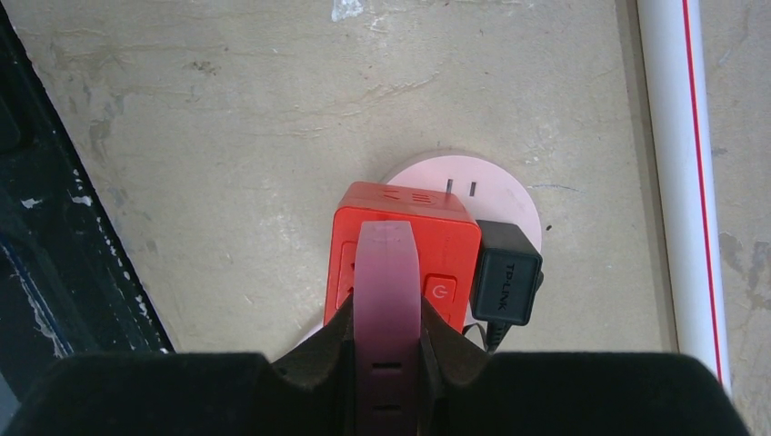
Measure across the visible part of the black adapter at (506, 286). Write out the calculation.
Real size ~ 5.7 cm
Endpoints: (502, 339), (512, 224)
Apparent size = sqrt((512 - 502)**2 + (339 - 224)**2) = 115 px
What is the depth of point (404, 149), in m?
0.234
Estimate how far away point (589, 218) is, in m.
0.245
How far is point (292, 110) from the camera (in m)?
0.228
